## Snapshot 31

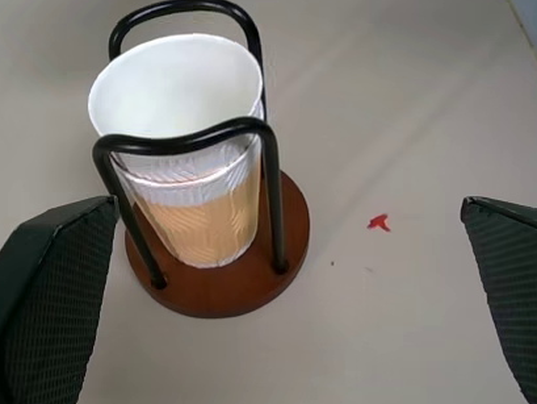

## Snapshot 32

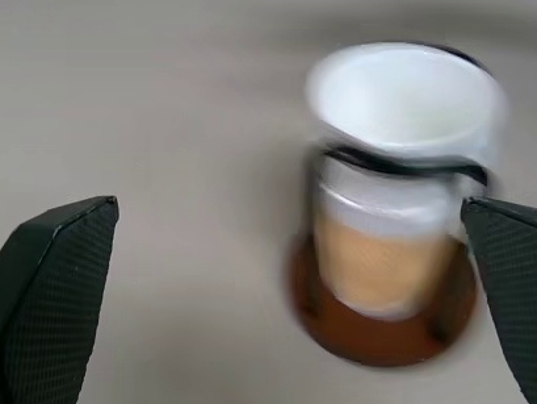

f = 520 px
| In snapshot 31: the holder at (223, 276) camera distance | 28.2 cm |
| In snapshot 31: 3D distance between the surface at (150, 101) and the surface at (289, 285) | 12.4 cm |
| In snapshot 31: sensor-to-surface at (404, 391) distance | 25.4 cm |
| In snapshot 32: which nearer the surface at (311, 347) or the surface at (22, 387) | The surface at (22, 387) |
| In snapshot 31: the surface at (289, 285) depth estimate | 28.6 cm |
